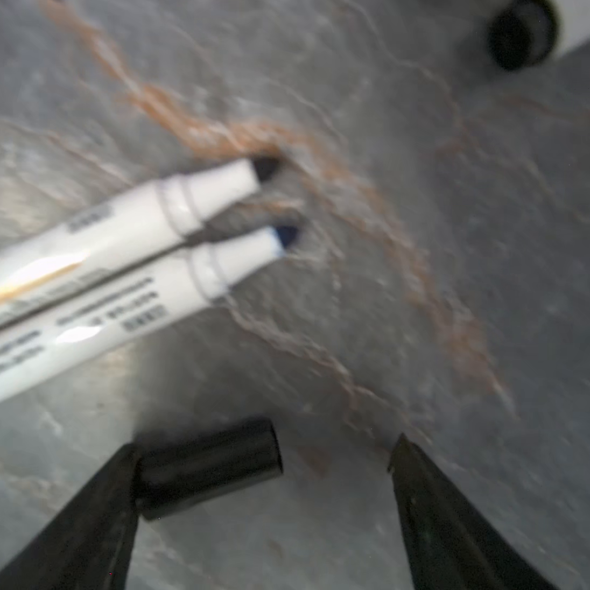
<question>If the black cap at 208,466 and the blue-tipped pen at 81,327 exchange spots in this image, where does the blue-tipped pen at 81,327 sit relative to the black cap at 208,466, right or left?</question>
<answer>right</answer>
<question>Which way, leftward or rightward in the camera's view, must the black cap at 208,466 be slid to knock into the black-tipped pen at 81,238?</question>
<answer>leftward</answer>
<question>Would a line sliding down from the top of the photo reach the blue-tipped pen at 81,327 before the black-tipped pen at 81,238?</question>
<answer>no</answer>
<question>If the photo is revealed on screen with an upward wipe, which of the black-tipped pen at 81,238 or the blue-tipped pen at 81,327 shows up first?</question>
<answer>the blue-tipped pen</answer>
